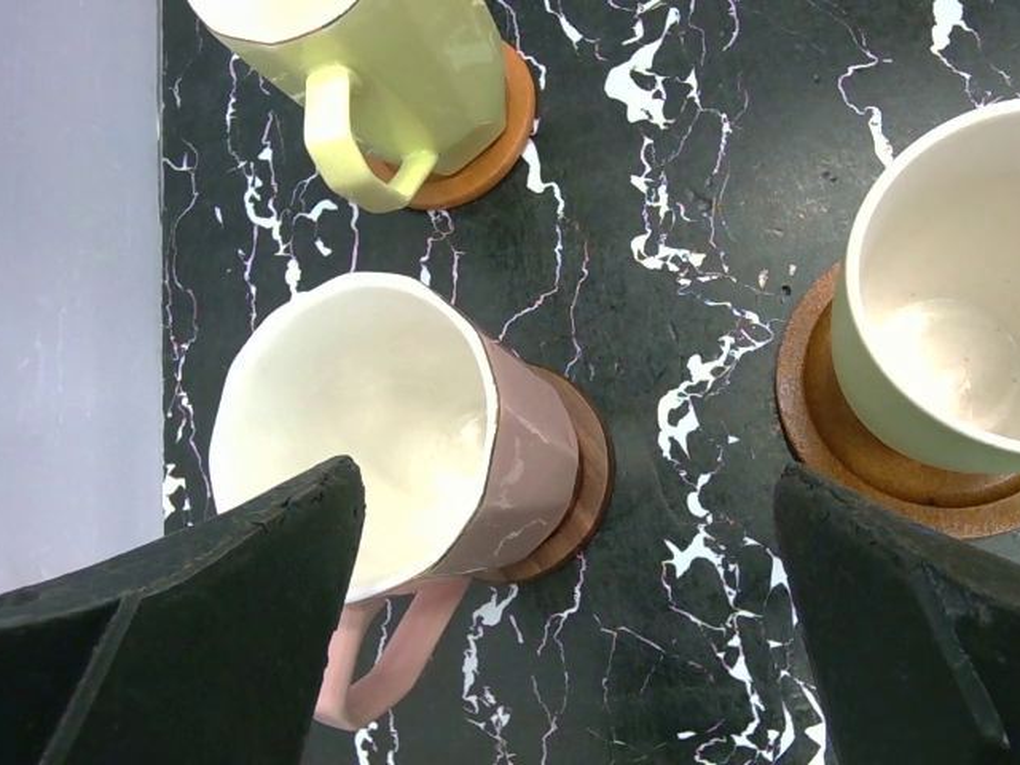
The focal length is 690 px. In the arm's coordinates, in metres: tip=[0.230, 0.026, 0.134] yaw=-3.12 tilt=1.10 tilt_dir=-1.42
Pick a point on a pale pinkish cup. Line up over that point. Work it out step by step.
Pale pinkish cup: pixel (372, 378)
Spot straight below the gripper: (650, 497)
Error right in the picture ≈ -0.070 m
Error up in the picture ≈ 0.033 m
Picture right, in the arm's axes = (cos(yaw), sin(yaw)) = (cos(-3.12), sin(-3.12)) = (-1.000, -0.022)
Picture up, in the arm's axes = (-sin(yaw), cos(yaw)) = (0.022, -1.000)
Move = error right × picture right + error up × picture up = -0.070 × (-1.000, -0.022) + 0.033 × (0.022, -1.000) = (0.071, -0.031) m
New position = tip + move = (0.230, 0.026) + (0.071, -0.031) = (0.301, -0.005) m
Length of the move = √(0.071² + (-0.031)²) = 0.077 m
Already lined up (within 0.02 m)? 0.077 ≥ 0.02, so no
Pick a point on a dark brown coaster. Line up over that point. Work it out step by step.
Dark brown coaster: pixel (968, 506)
Spot straight below the gripper: (650, 497)
Error right in the picture ≈ 0.109 m
Error up in the picture ≈ -0.004 m
Picture right, in the arm's axes = (cos(yaw), sin(yaw)) = (cos(-3.12), sin(-3.12)) = (-1.000, -0.022)
Picture up, in the arm's axes = (-sin(yaw), cos(yaw)) = (0.022, -1.000)
Move = error right × picture right + error up × picture up = 0.109 × (-1.000, -0.022) + (-0.004) × (0.022, -1.000) = (-0.109, 0.002) m
New position = tip + move = (0.230, 0.026) + (-0.109, 0.002) = (0.121, 0.028) m
Length of the move = √((-0.109)² + 0.002²) = 0.109 m
Already lined up (within 0.02 m)? 0.109 ≥ 0.02, so no
